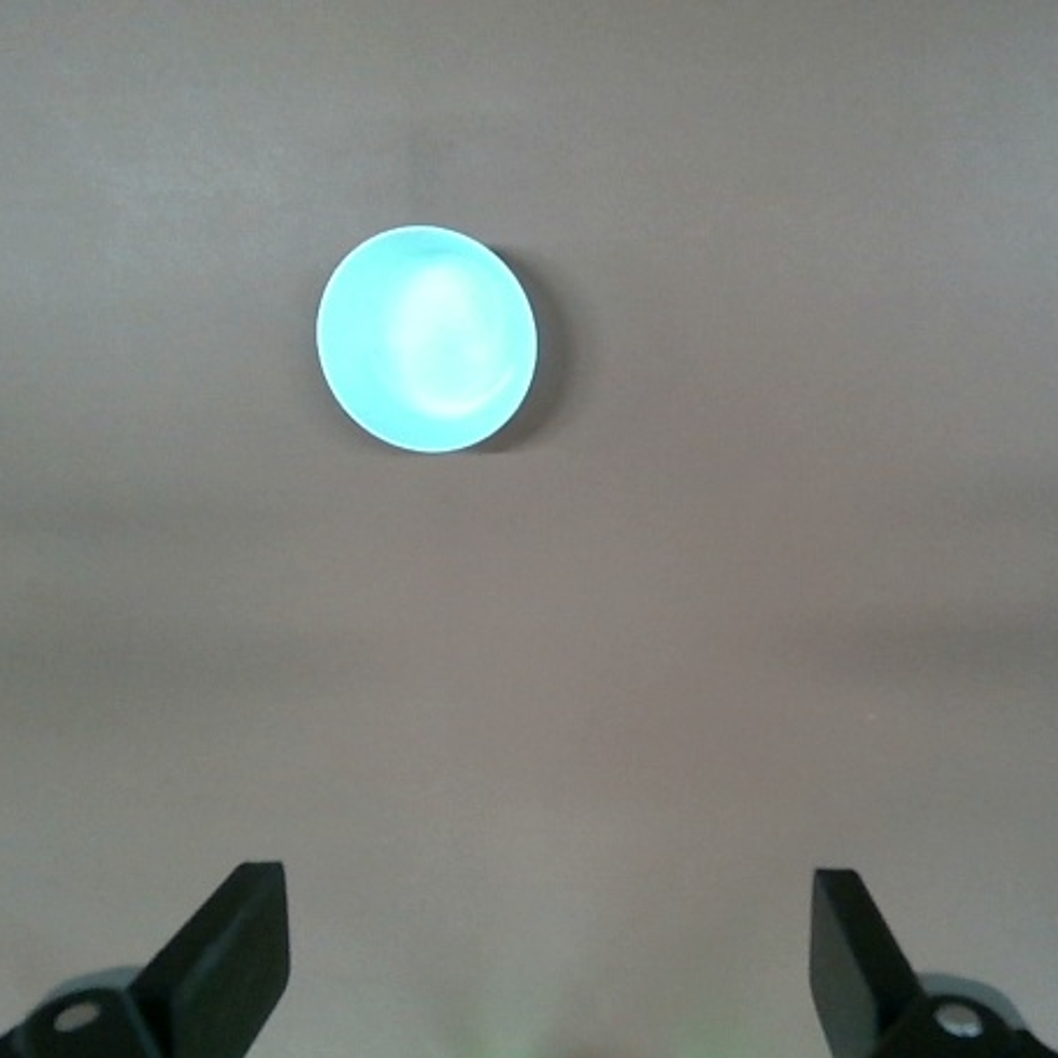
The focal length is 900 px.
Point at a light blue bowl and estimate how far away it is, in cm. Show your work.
Pixel: (429, 342)
Edges: (426, 226), (426, 452)
Size in the image = 452 − 226 = 226 px
Actual size ≈ 12.2 cm
Distance from the camera = focal length × actual size / size in the image = 900 × 12.2 / 226 = 48.6 cm
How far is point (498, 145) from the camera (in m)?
0.49
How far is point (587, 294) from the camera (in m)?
0.52
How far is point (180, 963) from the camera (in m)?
0.12
